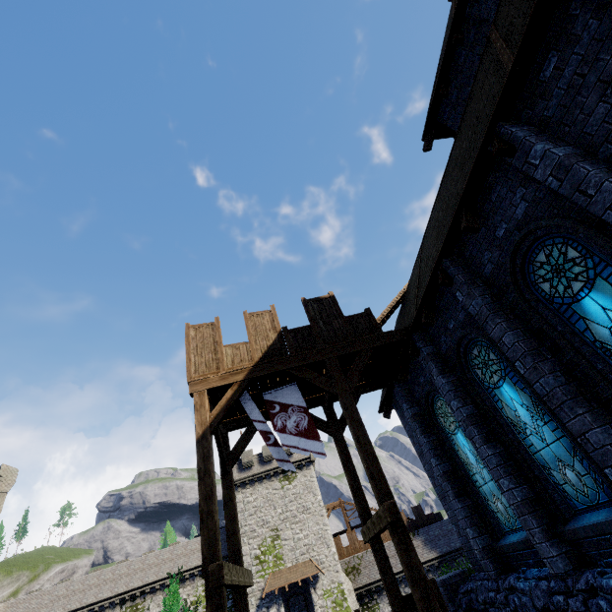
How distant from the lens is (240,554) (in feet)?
28.5

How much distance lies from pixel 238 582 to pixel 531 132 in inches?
405

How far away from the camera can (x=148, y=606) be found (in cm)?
3296

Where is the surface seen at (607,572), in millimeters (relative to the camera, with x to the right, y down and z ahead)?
(5115, 4515, 5359)

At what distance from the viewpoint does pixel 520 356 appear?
592cm

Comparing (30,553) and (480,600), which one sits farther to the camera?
(30,553)

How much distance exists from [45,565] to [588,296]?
321 ft

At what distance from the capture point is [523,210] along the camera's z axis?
5653 mm

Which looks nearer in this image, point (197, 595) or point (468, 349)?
point (468, 349)

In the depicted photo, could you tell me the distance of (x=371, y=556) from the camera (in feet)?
112

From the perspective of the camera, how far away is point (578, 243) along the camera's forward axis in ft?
16.2

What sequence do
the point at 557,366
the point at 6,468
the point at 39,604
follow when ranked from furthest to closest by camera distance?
the point at 39,604
the point at 6,468
the point at 557,366

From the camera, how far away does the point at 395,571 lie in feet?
108

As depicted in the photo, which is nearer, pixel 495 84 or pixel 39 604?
pixel 495 84

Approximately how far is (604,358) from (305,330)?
7.02 metres

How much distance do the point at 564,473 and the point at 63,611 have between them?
48.4 meters

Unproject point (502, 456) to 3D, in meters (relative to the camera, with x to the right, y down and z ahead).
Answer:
(4.61, 3.53, 7.41)

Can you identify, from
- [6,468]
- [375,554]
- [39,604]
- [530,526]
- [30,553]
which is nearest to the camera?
[530,526]

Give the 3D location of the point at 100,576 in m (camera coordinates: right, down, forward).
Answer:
(-22.03, 28.97, 34.19)

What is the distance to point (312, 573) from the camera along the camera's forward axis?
3171 cm

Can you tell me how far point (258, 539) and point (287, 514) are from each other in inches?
151

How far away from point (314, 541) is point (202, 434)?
34245 millimetres

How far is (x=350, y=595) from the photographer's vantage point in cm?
3147
